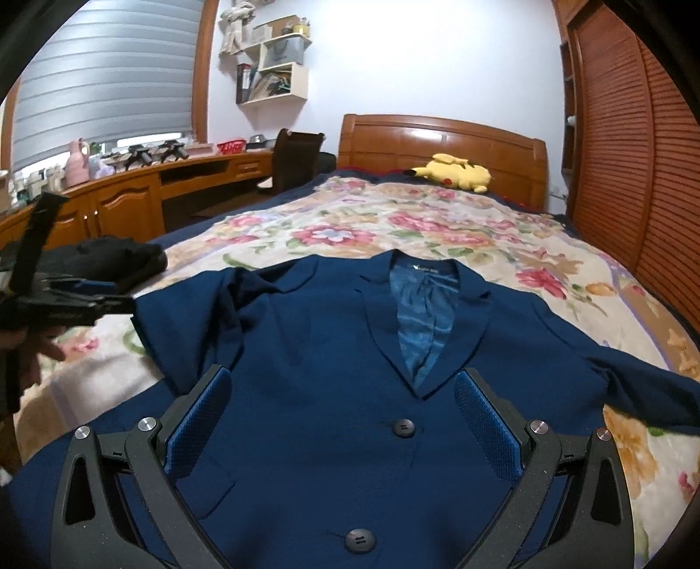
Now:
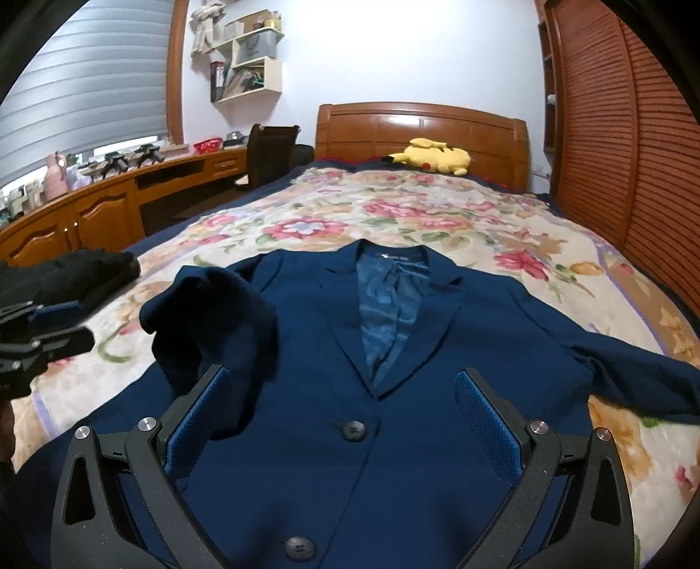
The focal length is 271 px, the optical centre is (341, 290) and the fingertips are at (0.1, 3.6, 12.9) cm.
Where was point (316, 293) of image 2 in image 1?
[353, 299]
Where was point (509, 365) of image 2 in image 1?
[534, 373]
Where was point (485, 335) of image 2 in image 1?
[514, 346]
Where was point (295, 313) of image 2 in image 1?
[333, 317]
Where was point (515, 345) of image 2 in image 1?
[540, 356]
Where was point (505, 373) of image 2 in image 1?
[531, 380]
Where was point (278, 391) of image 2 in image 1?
[316, 390]
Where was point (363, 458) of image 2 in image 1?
[411, 454]
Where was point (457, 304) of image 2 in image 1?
[487, 317]
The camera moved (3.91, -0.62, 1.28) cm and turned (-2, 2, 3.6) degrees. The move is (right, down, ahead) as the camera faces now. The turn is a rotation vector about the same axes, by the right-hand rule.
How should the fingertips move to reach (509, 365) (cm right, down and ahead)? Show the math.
Match in image 1: (534, 373)
Lens distortion: too large to triangulate
Depth ≈ 22.4 cm
Right of the camera ≈ 16.6 cm
Down from the camera ≈ 7.5 cm
Offset = (right, down, depth) - fingertips = (16.6, 7.5, 22.4) - (0.1, 3.6, 12.9) = (16.5, 3.9, 9.5) cm
Between the fingers? no
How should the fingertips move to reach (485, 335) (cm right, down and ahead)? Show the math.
Match in image 1: (514, 346)
Lens distortion: too large to triangulate
Depth ≈ 26.0 cm
Right of the camera ≈ 15.5 cm
Down from the camera ≈ 4.9 cm
Offset = (right, down, depth) - fingertips = (15.5, 4.9, 26.0) - (0.1, 3.6, 12.9) = (15.4, 1.3, 13.1) cm
Between the fingers? no
